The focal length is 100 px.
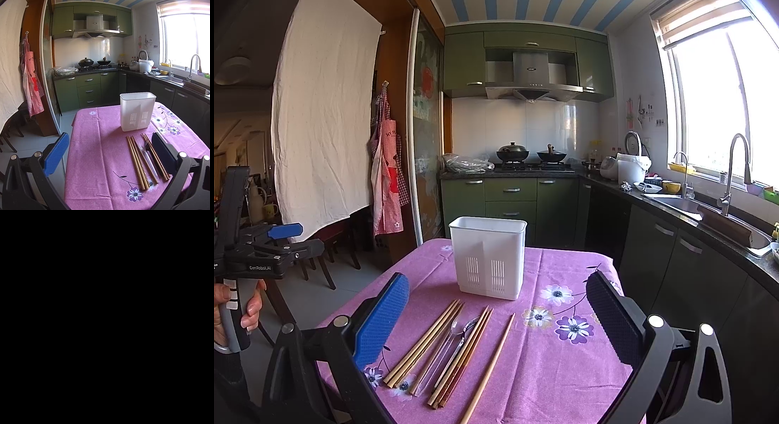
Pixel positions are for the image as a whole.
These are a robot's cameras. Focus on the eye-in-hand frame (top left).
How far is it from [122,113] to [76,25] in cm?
232.7

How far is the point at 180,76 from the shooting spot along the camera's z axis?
3.927 ft

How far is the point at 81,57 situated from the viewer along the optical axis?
2.036 m

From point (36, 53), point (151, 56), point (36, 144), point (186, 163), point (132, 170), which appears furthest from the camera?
point (151, 56)

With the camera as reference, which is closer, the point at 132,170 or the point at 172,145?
the point at 132,170

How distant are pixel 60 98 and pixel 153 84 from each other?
160.4 centimetres

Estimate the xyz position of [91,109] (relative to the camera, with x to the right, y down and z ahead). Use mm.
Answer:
(-87, 29, 626)

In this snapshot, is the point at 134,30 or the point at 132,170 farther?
the point at 134,30

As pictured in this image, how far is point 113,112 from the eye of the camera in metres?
0.580

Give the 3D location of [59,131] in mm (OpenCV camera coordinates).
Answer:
(-687, 391, 1360)

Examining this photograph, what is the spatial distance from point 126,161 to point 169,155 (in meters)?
0.270

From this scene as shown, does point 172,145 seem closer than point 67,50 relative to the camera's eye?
Yes

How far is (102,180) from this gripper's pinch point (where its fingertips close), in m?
0.214

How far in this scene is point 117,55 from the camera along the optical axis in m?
2.360

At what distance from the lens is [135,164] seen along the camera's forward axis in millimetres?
271

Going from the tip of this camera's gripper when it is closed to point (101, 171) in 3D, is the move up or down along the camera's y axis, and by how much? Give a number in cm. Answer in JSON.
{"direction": "down", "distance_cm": 17.2}

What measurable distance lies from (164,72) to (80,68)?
1.705 metres

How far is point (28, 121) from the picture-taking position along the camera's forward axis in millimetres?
1595

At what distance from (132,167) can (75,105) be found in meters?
1.808

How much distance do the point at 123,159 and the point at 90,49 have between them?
2.320m

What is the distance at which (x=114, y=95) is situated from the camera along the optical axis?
7.086ft

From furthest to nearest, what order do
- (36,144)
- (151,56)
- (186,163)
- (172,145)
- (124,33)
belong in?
(124,33), (151,56), (36,144), (172,145), (186,163)

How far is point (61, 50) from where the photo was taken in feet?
5.947

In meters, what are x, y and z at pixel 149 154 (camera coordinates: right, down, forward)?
(0.159, 0.179, 0.298)

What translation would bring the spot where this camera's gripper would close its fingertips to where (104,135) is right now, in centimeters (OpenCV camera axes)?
(-1.0, 9.6, 28.2)

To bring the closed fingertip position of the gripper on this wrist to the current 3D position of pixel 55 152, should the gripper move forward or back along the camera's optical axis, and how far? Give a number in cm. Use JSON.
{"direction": "back", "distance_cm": 5.1}

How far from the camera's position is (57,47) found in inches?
69.00
